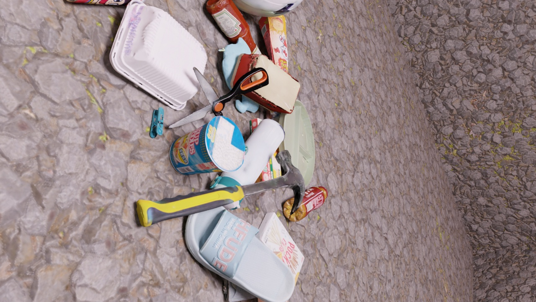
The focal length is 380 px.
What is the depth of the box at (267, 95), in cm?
86.3
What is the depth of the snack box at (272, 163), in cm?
91.0
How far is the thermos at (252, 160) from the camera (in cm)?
79.3
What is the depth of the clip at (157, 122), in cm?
66.4
